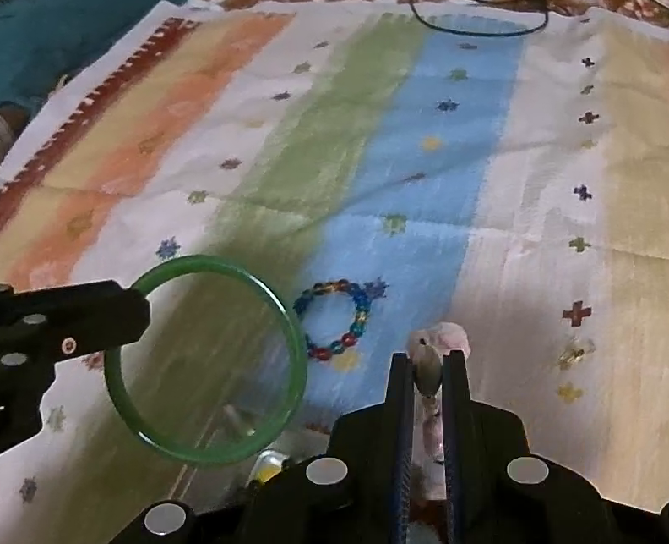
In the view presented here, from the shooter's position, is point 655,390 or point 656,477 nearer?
point 656,477

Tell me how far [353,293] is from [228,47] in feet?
1.59

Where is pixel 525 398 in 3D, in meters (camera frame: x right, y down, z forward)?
(0.110, 0.075, 0.284)

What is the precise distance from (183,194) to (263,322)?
17.6 centimetres

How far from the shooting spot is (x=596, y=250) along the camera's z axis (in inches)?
13.20

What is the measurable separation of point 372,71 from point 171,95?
0.26 meters

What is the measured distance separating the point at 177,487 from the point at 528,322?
24.4cm

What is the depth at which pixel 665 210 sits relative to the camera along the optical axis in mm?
344

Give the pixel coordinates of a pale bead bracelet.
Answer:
(437, 343)

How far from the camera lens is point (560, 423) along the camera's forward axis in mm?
267

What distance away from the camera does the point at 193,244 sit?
431 millimetres

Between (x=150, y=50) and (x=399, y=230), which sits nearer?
(x=399, y=230)

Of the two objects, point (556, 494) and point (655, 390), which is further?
point (655, 390)

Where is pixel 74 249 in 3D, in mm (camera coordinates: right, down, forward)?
(-254, -19, 460)

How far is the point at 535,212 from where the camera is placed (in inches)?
14.56

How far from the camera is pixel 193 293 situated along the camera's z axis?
394 millimetres

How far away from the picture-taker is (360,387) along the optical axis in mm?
318

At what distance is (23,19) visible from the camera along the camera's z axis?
0.68 metres
